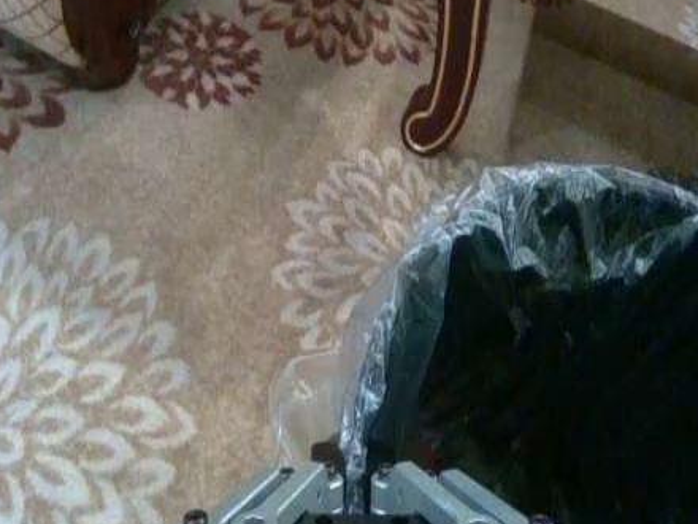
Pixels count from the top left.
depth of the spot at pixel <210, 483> 0.523m
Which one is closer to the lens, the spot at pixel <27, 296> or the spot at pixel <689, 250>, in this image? the spot at pixel <689, 250>
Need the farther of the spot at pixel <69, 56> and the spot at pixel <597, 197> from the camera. the spot at pixel <69, 56>
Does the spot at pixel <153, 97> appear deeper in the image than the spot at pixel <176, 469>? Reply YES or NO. YES
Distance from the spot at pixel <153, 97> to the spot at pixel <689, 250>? 0.768m
